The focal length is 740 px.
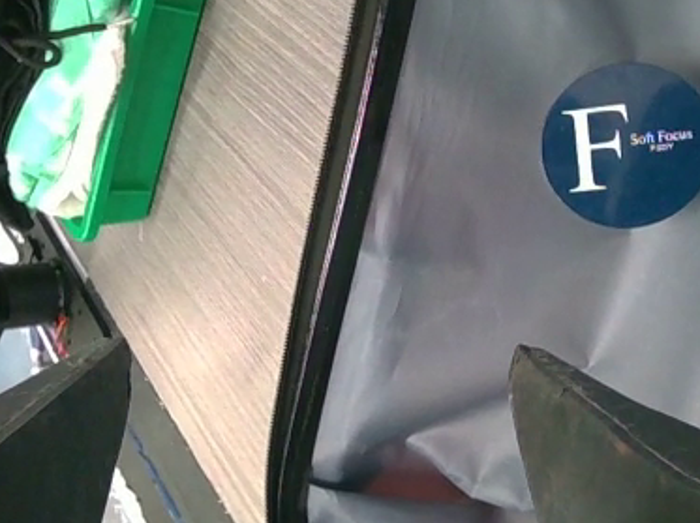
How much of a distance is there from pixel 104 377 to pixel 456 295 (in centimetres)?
21.2

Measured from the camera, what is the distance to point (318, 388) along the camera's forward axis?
1.052 ft

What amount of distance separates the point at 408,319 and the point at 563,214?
0.261 ft

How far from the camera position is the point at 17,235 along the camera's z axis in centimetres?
78.4

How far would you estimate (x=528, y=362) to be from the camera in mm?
125

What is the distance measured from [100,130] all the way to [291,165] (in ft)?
0.505

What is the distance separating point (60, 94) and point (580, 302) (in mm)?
382

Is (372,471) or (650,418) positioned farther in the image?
(372,471)

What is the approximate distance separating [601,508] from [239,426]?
46.9 cm

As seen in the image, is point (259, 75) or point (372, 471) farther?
point (259, 75)

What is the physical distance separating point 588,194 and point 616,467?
215mm

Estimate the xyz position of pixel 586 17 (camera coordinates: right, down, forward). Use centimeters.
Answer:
(9.5, -9.8, 29.3)

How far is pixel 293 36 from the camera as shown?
0.469m

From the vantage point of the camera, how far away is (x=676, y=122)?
10.72 inches

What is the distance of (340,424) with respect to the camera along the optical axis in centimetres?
32.7

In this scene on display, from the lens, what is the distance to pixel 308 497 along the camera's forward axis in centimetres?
33.8

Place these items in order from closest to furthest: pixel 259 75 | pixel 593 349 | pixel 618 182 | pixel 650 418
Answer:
pixel 650 418, pixel 618 182, pixel 593 349, pixel 259 75

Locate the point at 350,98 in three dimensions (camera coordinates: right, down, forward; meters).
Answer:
(0.000, -0.062, 0.278)

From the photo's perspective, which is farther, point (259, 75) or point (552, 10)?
point (259, 75)

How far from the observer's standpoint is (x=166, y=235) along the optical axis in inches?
23.01

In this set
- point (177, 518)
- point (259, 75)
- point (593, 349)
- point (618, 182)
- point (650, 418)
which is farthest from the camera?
point (177, 518)

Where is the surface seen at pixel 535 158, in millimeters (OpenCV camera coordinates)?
(77, -43, 307)

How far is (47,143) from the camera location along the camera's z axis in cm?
52.9
